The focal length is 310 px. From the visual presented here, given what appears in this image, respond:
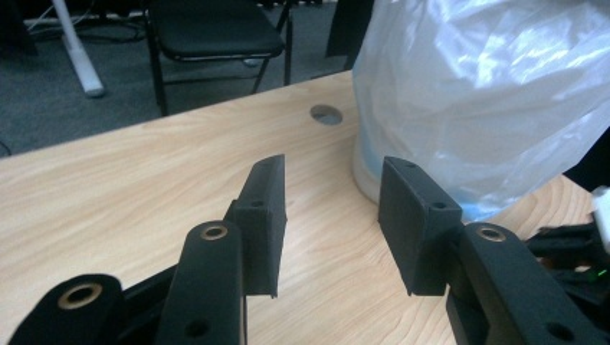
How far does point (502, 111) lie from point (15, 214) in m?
0.406

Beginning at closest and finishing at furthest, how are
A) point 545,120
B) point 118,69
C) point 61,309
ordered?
point 61,309, point 545,120, point 118,69

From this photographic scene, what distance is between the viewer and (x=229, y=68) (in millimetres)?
1561

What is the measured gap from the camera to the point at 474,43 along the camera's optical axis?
196 mm

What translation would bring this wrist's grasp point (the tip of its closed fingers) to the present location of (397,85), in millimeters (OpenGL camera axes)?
(57, 70, -111)

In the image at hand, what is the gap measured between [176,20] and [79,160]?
0.781 metres

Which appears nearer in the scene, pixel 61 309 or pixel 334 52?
pixel 61 309

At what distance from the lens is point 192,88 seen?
4.660ft

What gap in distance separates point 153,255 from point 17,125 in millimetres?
1273

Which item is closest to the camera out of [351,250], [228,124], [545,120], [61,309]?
[61,309]

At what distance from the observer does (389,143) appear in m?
0.272

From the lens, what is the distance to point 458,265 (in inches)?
2.85

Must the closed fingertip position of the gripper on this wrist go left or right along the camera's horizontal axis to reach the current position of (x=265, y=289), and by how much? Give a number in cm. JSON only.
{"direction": "left", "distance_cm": 2.0}

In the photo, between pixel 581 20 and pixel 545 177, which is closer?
pixel 581 20

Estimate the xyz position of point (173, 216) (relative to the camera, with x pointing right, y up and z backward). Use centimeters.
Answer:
(-12.8, -4.2, -30.4)

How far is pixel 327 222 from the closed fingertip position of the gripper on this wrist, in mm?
224

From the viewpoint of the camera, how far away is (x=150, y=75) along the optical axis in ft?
4.802

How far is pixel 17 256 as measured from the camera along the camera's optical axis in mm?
253

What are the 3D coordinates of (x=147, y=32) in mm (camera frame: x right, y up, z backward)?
(-438, 391, -862)

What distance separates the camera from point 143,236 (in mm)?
284

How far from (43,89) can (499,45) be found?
163.5 cm

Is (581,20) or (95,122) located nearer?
(581,20)

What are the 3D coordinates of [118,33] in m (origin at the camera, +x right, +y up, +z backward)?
(-0.999, 0.746, -1.660)

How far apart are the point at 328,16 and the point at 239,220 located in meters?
2.557

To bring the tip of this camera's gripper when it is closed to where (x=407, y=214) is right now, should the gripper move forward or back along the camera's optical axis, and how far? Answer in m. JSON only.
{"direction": "back", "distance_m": 0.028}

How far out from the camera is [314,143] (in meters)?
0.415

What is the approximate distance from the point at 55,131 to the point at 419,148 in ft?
4.443
